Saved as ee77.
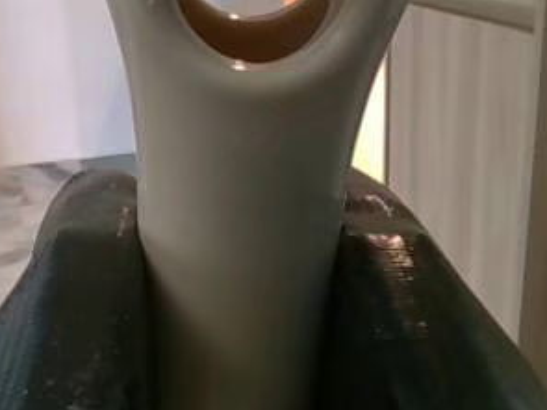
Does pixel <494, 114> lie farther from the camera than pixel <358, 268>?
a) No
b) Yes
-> b
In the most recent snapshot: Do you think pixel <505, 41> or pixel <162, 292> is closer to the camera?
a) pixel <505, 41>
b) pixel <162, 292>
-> b
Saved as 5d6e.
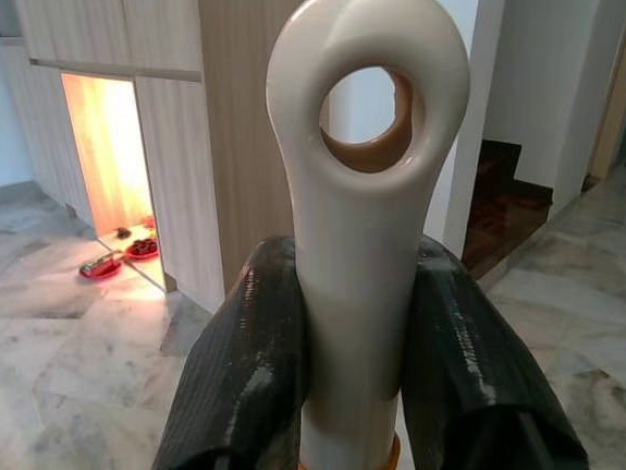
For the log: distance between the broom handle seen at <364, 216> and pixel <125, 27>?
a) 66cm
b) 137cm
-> b
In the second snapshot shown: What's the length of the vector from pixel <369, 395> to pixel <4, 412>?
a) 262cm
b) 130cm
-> b
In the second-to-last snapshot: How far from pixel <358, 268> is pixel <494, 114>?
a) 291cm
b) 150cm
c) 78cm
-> c
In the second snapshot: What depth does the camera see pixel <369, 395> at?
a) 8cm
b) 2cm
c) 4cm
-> a
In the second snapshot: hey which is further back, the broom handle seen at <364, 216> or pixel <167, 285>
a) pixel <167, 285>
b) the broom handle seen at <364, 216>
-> a
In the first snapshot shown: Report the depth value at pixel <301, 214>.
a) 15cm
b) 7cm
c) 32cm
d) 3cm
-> b
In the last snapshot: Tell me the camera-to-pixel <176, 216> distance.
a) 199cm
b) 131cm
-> b
